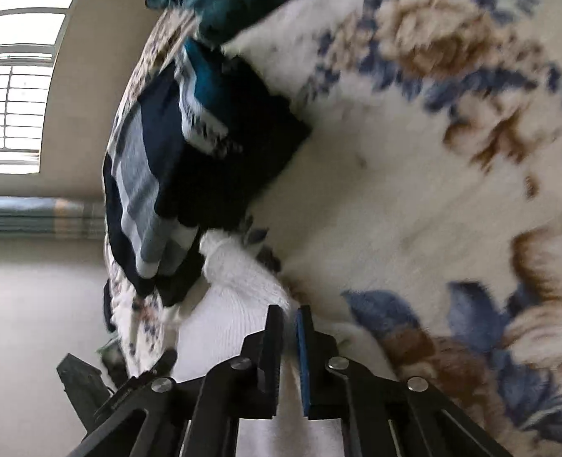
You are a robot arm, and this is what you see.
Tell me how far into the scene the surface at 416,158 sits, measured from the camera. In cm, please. 14.4cm
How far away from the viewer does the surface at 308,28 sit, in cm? 21.1cm
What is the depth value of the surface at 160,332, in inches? 15.2in
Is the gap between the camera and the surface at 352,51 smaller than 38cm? yes
